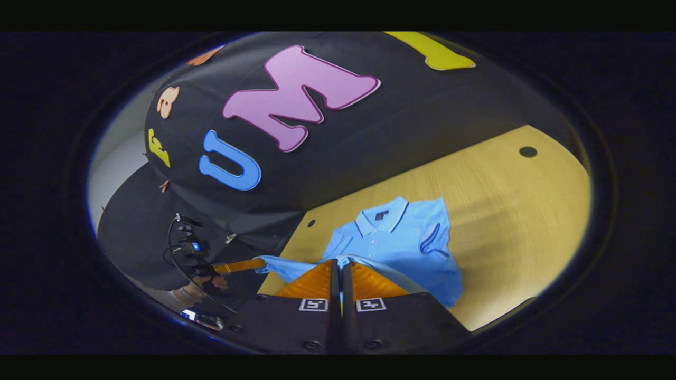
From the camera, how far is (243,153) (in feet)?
1.76

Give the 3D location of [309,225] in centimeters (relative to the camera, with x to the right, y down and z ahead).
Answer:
(-14.7, 17.6, 80.9)

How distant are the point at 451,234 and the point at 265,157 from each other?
61.3 cm

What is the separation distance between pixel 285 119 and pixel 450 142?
19.53 inches

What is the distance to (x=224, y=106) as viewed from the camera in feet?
1.25

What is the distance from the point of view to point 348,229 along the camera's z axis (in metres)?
0.55

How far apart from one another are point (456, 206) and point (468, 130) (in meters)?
0.27

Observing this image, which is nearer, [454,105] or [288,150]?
[454,105]

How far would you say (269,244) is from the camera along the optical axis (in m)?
0.84

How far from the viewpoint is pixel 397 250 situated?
35.1 cm

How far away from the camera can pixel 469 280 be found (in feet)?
0.60

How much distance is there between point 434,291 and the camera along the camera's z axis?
21.0 centimetres

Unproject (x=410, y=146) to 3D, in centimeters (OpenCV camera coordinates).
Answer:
(21.5, -16.2, 46.0)

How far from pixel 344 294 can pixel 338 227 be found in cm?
53.0

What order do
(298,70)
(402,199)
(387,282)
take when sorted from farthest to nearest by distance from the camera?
(402,199), (298,70), (387,282)

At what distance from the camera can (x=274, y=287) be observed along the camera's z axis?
45.6 cm

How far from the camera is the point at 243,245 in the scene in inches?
32.55

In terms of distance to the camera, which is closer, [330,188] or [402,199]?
[402,199]

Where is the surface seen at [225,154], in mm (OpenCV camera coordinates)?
(-446, -178, 541)

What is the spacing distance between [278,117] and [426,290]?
1.933 ft

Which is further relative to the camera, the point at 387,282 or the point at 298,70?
the point at 298,70

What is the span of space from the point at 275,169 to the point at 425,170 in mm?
527

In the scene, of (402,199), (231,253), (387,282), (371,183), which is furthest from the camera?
(231,253)
